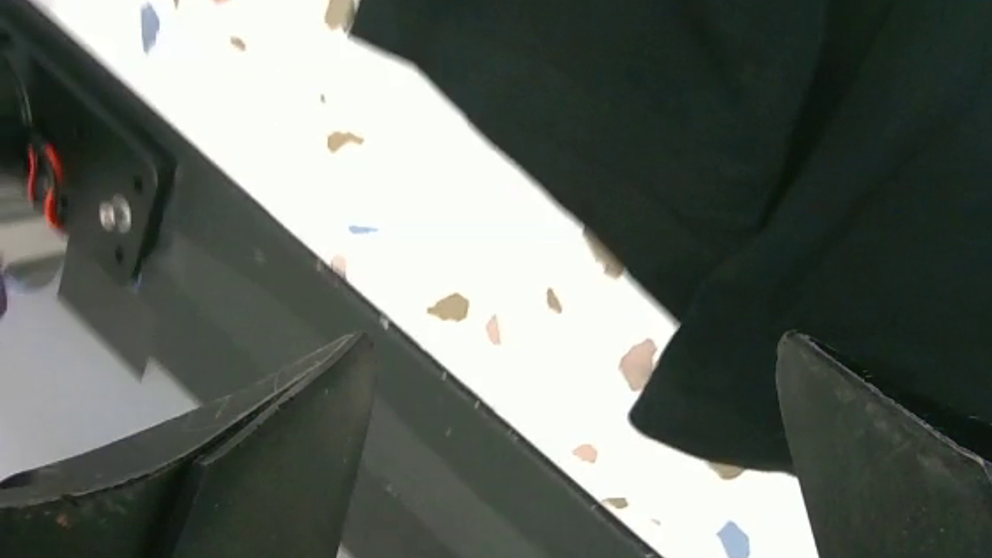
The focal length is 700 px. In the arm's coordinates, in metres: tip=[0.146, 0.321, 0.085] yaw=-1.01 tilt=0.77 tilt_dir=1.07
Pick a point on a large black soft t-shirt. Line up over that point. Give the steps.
Large black soft t-shirt: at (817, 69)
Going straight down, the gripper lands at: (675, 280)
Error right in the picture: about 0.039 m
Error up in the picture: about 0.060 m
Picture right, in the arm's axes = (cos(yaw), sin(yaw)) = (cos(-1.01), sin(-1.01)) = (0.532, -0.847)
Picture up, in the arm's axes = (-sin(yaw), cos(yaw)) = (0.847, 0.532)
Move = error right * picture right + error up * picture up = 0.039 * (0.532, -0.847) + 0.060 * (0.847, 0.532) = (0.072, -0.001) m
New position = tip + move = (0.146, 0.321) + (0.072, -0.001) = (0.218, 0.320) m
Distance to move = sqrt(0.072^2 + (-0.001)^2) = 0.072 m
Lined up before the move (within 0.02 m)? 0.072 >= 0.02, so no
